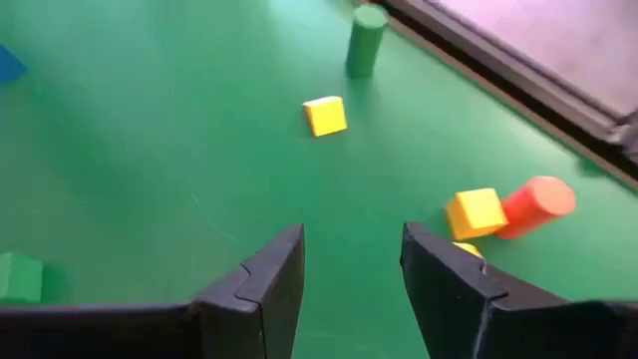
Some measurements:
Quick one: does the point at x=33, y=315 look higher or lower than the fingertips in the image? lower
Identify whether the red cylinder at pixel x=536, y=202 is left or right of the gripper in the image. right
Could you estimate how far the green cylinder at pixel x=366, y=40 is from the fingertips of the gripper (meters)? 0.235
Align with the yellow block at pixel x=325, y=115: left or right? left
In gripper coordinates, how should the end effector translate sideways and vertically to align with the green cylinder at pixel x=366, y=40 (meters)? right 0.026, up 0.071
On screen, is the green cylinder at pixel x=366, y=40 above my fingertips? yes
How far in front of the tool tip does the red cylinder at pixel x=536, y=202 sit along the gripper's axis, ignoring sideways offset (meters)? 0.099
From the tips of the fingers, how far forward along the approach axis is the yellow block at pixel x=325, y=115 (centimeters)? 19.5
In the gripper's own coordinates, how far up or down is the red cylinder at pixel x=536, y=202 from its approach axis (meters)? down 0.034
